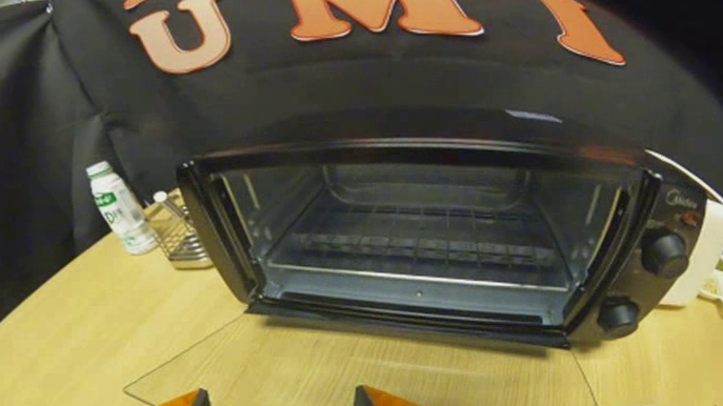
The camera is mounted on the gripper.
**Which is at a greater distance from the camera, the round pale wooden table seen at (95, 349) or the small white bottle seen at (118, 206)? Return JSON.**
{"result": "small white bottle"}

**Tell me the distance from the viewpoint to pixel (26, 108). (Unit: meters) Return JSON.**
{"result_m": 0.630}

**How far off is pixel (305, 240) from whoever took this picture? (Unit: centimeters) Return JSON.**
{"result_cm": 36.5}

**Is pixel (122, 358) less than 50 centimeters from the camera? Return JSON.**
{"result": true}

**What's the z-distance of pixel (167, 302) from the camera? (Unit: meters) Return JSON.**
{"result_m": 0.363}

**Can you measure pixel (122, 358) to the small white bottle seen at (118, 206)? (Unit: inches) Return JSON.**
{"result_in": 10.9}

